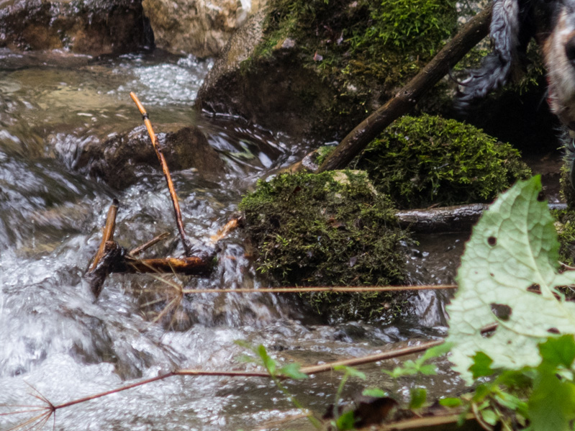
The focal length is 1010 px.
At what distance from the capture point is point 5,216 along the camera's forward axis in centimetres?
591

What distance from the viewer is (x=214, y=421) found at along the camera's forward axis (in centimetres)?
399

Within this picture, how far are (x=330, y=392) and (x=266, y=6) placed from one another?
130 inches

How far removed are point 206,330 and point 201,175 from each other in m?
1.60

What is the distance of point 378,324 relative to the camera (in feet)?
15.9

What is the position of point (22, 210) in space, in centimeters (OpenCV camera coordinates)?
(-151, -3, 598)

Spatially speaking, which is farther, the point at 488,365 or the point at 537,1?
the point at 537,1

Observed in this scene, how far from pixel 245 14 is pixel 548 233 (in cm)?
609

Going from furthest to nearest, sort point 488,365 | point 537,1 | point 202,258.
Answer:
1. point 202,258
2. point 537,1
3. point 488,365

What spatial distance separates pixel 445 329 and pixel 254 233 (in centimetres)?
108

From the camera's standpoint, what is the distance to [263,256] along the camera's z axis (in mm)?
4994

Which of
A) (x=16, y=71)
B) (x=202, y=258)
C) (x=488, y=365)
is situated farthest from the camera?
(x=16, y=71)

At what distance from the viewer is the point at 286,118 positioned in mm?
6572

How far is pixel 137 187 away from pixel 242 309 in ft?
5.30

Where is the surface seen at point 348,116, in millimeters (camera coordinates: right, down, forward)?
(384, -615, 6279)

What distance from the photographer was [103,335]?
477 centimetres

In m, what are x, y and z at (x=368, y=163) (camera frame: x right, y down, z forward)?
(0.45, -0.29, 5.59)

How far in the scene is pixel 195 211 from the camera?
5.91m

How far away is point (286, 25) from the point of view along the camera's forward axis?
6433 mm

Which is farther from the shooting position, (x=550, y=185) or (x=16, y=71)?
(x=16, y=71)

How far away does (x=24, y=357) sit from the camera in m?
4.71

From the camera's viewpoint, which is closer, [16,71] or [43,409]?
[43,409]

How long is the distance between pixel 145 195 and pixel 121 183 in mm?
205
